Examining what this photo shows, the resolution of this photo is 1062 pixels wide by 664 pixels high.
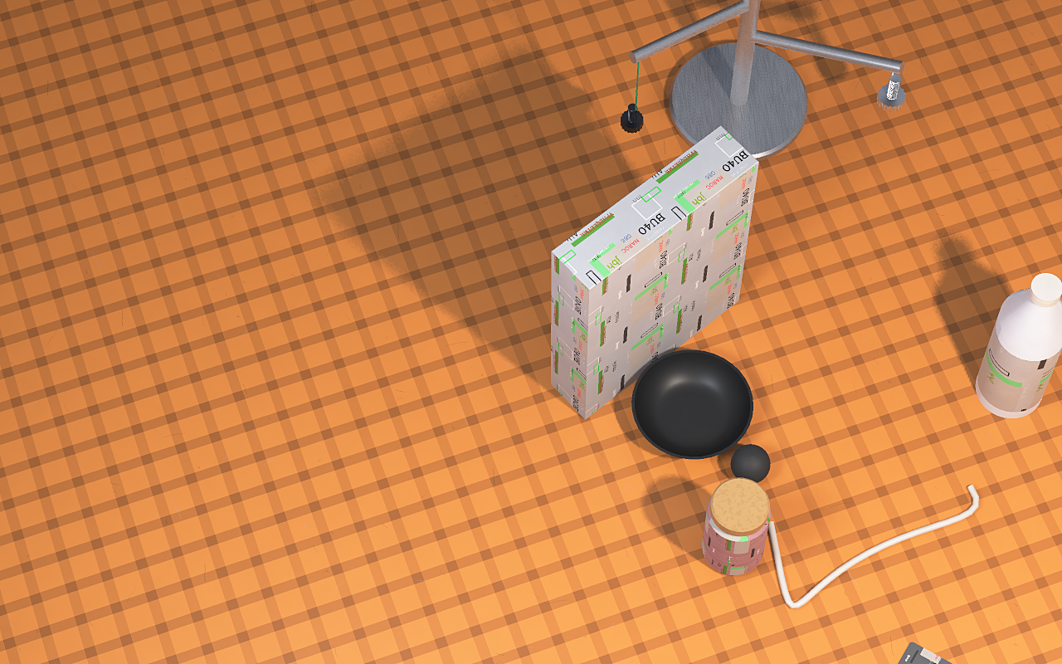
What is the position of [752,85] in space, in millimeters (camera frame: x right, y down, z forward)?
(240, -267, 2694)

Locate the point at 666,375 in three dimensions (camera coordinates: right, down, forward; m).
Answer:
(0.139, 0.044, 2.533)

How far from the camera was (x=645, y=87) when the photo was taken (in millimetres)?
2710

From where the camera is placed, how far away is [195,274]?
2.61 m

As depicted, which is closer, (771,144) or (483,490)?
(483,490)

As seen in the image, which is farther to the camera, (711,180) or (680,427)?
(680,427)

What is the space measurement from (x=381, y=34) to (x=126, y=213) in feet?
1.15

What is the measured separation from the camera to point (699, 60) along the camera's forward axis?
2709 mm

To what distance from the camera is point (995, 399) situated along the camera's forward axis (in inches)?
98.47

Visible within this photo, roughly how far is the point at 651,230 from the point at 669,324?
0.21 metres

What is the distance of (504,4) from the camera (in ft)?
9.06

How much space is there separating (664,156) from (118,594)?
74.5 cm

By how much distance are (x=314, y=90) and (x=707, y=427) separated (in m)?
0.58

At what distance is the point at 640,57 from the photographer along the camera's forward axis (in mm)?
2465

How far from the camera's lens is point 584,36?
274.2 cm

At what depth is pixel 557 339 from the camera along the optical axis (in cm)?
244.1

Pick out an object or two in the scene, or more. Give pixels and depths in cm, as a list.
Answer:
- jar (736, 526): 234.9 cm

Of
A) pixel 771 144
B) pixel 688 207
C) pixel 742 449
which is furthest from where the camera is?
pixel 771 144
